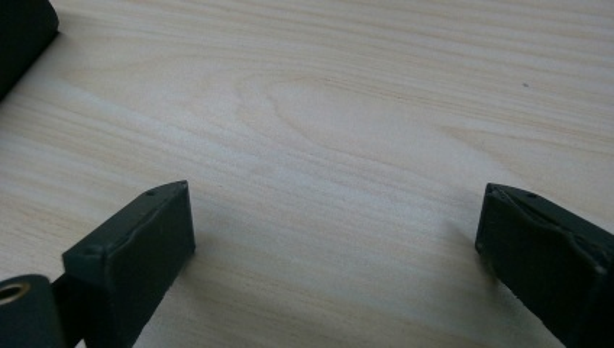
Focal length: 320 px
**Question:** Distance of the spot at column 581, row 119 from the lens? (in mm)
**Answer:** 120 mm.

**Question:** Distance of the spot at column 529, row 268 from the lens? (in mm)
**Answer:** 69 mm.

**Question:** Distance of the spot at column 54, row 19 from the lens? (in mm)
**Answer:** 137 mm.

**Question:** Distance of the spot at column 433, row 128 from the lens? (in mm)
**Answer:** 119 mm.

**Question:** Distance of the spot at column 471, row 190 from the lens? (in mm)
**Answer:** 107 mm.

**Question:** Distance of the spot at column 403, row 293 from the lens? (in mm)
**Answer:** 92 mm.

